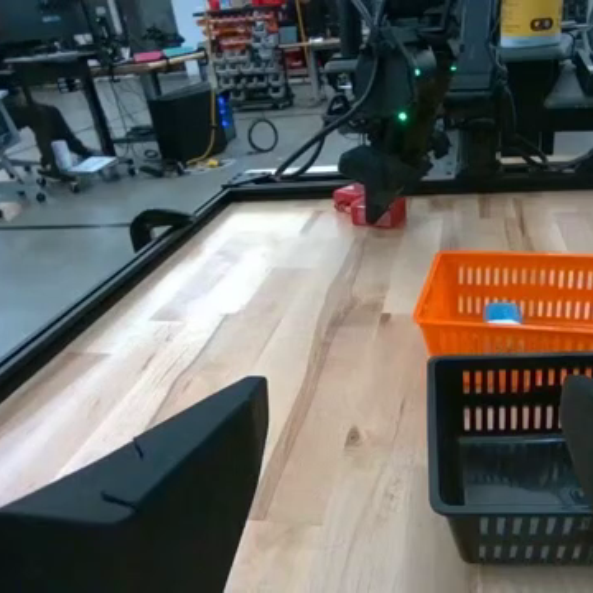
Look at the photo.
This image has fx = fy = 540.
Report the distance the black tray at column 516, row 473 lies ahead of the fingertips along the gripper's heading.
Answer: ~0.152m.
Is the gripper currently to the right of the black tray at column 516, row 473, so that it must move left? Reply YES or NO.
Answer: NO.
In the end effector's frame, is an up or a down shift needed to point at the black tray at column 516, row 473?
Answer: Down.
